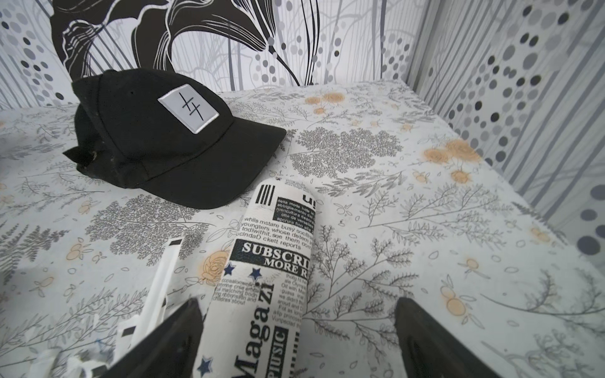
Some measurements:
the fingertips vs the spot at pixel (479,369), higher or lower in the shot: higher
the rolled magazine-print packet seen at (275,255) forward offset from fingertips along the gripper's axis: 5.2 cm
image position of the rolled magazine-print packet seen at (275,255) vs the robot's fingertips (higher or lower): higher
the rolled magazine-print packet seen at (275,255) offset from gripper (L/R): left: 1.8 cm
